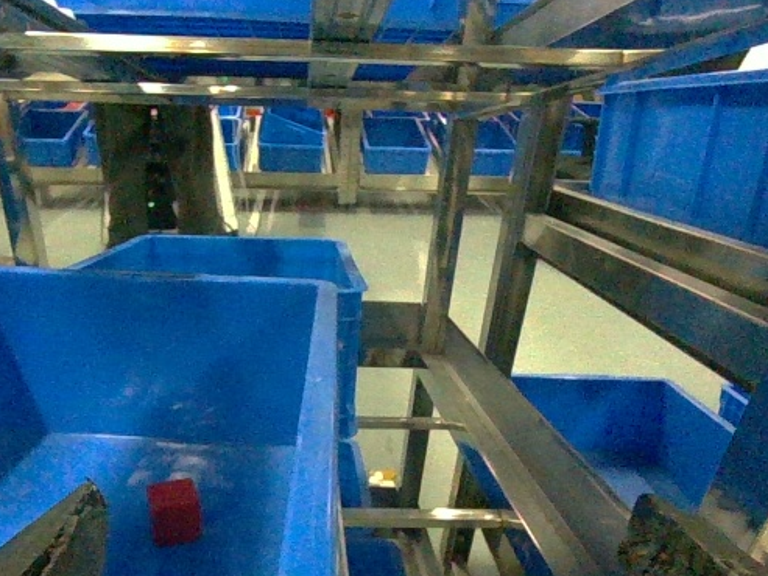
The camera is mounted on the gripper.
> How broad is the block at pixel x=176, y=511, in cm?
3.5
> Range to the blue bin at pixel x=3, y=343, in cm?
60.2
